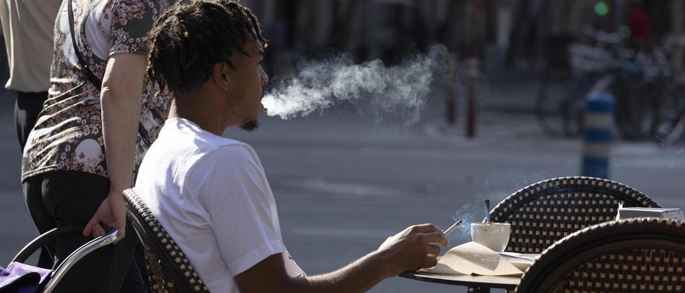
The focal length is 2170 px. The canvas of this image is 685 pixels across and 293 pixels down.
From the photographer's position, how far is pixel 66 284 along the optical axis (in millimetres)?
6105

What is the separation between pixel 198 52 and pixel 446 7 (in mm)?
59425

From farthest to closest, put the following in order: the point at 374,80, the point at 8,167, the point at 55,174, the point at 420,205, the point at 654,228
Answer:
the point at 8,167 > the point at 420,205 > the point at 374,80 > the point at 55,174 > the point at 654,228

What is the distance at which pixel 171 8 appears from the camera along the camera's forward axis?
5074 mm

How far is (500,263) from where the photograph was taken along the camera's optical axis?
549 cm

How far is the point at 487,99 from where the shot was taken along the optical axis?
4775 cm

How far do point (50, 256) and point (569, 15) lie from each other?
56107mm

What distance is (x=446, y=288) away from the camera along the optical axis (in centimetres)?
1271

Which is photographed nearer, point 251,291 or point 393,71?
point 251,291

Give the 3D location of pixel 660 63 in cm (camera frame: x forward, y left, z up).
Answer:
(3016, -440, 115)

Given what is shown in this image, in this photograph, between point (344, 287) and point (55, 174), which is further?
point (55, 174)

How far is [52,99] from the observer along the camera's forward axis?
6.44 m

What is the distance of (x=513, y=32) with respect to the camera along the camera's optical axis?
62.9 m

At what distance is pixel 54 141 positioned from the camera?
627 cm

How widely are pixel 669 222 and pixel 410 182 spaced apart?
18091mm

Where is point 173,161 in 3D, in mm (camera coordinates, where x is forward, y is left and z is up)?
(4687, 364, -32)

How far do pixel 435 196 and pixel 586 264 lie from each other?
1607cm

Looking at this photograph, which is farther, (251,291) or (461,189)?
(461,189)

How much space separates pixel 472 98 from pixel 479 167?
5720 millimetres

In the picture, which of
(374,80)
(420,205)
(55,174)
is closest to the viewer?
(55,174)

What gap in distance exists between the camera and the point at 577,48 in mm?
30844

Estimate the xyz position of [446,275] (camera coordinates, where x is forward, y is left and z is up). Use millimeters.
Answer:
(5426, -260, -322)

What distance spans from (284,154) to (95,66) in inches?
837
